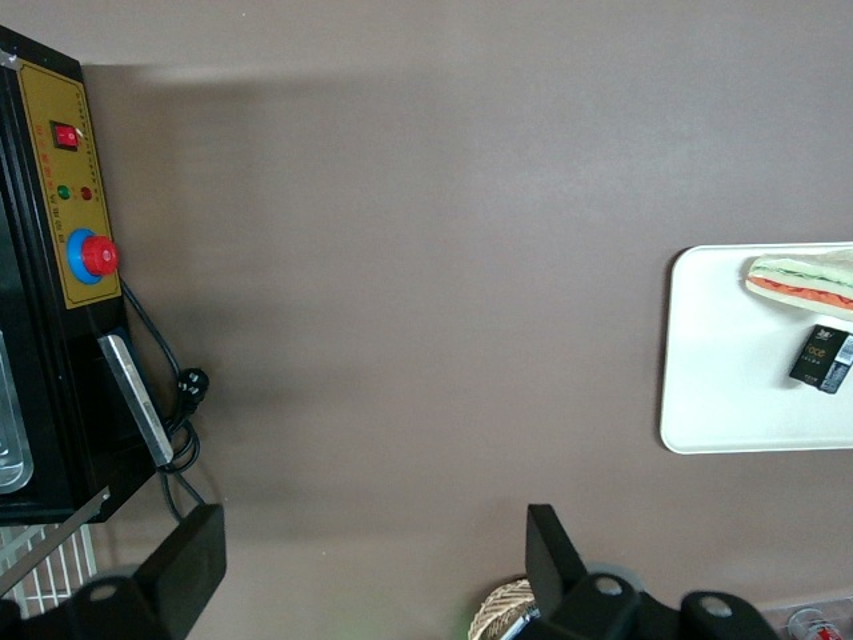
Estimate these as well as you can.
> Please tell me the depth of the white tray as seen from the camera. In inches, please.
24 inches.
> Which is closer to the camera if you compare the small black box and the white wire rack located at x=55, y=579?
The small black box.
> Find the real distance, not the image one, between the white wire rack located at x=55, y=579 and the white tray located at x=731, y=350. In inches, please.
35 inches.
